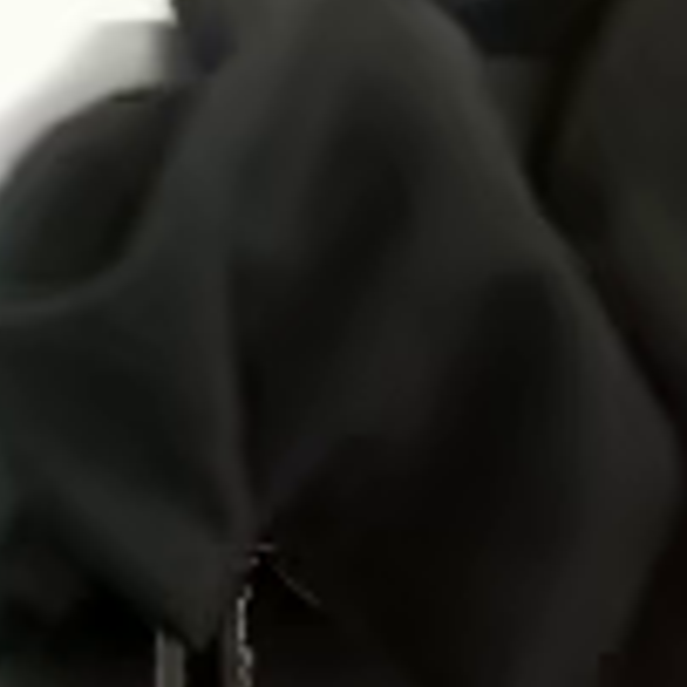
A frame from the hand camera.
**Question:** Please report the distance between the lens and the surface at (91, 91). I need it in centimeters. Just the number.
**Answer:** 20.1

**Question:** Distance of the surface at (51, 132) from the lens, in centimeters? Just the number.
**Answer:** 19.5

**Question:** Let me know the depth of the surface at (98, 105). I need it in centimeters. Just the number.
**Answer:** 20.0

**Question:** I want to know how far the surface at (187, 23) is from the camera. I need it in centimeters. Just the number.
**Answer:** 21.2

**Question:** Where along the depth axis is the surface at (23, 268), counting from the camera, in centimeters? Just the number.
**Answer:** 19.4

